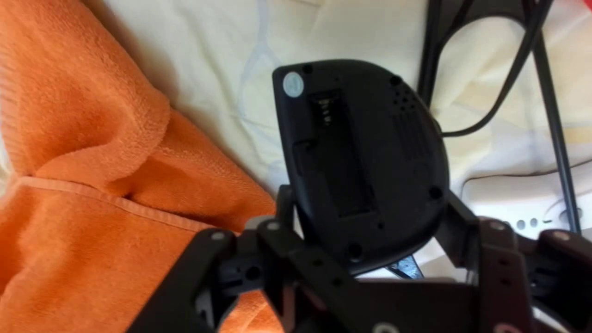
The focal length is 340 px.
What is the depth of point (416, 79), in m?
0.20
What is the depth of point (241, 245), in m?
0.12
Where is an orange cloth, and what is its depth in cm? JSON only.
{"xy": [122, 170], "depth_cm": 21.6}
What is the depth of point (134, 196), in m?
0.25
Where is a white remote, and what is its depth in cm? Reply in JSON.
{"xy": [516, 199], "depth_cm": 24.1}
